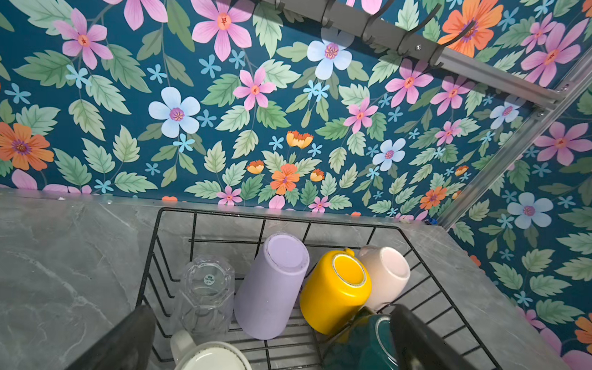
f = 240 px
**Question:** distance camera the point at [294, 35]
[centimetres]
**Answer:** 40.1 centimetres.

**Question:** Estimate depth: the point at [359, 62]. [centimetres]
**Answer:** 46.3 centimetres.

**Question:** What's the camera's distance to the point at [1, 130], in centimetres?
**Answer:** 34.6 centimetres.

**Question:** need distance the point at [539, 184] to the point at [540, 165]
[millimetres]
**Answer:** 45 millimetres.

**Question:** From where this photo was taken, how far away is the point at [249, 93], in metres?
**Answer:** 0.435 metres.

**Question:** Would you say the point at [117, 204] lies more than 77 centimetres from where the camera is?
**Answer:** No.

